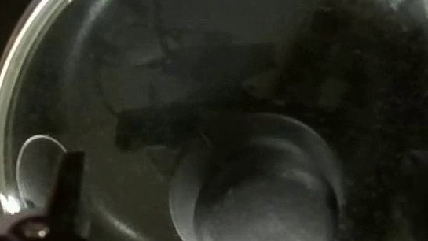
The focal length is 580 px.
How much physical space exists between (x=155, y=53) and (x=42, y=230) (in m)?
0.12

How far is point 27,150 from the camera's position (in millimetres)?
216

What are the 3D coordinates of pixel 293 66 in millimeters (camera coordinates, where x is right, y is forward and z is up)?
(30, 226, 21)

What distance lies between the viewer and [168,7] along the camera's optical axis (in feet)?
0.70

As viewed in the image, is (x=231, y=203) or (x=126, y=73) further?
(x=126, y=73)

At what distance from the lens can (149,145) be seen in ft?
0.74

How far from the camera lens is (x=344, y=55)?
227 mm

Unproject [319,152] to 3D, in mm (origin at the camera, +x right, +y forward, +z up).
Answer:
(34, 197, -11)

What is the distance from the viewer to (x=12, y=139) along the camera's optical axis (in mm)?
213

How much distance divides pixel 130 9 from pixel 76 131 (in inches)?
2.05

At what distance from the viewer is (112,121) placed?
225mm

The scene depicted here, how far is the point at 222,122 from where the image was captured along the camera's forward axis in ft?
0.66

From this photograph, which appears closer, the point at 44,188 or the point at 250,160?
the point at 250,160

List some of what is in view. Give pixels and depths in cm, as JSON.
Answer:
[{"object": "knob", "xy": [266, 226], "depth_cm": 18.2}, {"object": "lid", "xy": [183, 17], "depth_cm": 21.7}]

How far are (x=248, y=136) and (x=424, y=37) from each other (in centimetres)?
7.8

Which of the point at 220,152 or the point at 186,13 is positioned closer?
the point at 220,152

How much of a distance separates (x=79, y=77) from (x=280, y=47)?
0.256 feet

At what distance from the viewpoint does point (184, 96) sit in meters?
0.22
